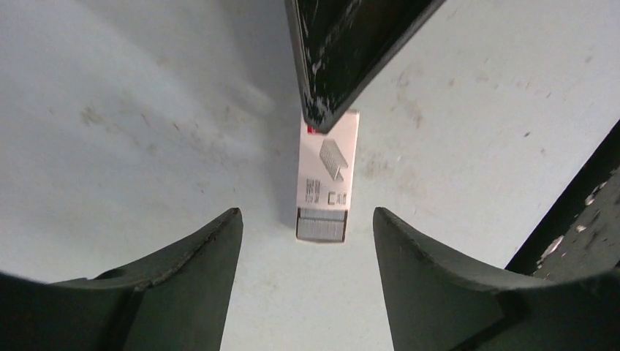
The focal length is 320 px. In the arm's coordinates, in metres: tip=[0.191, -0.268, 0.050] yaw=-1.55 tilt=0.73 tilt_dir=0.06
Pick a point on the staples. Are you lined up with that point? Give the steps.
Staples: pixel (320, 224)
Spot straight below the gripper: (309, 200)
Gap right in the image ≈ 0.006 m
Gap up in the image ≈ -0.015 m
Image right, in the arm's axes = (cos(yaw), sin(yaw)) = (cos(-1.55), sin(-1.55)) = (0.021, -1.000)
Image up, in the arm's axes = (-sin(yaw), cos(yaw)) = (1.000, 0.021)
Move = gap right · image right + gap up · image up = 0.006 · (0.021, -1.000) + (-0.015) · (1.000, 0.021) = (-0.015, -0.006) m
Target = tip + move = (0.191, -0.268) + (-0.015, -0.006) = (0.176, -0.274) m
Length of the move = √((-0.015)² + (-0.006)²) = 0.016 m
Lined up (within 0.02 m)? 0.016 < 0.02, so yes
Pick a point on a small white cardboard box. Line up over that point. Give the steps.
Small white cardboard box: pixel (330, 169)
Spot straight below the gripper: (309, 200)
Gap right in the image ≈ 0.011 m
Gap up in the image ≈ 0.018 m
Image right, in the arm's axes = (cos(yaw), sin(yaw)) = (cos(-1.55), sin(-1.55)) = (0.021, -1.000)
Image up, in the arm's axes = (-sin(yaw), cos(yaw)) = (1.000, 0.021)
Move = gap right · image right + gap up · image up = 0.011 · (0.021, -1.000) + 0.018 · (1.000, 0.021) = (0.018, -0.011) m
Target = tip + move = (0.191, -0.268) + (0.018, -0.011) = (0.209, -0.279) m
Length of the move = √(0.018² + (-0.011)²) = 0.021 m
Lined up before moving (within 0.02 m)? 0.021 ≥ 0.02, so no
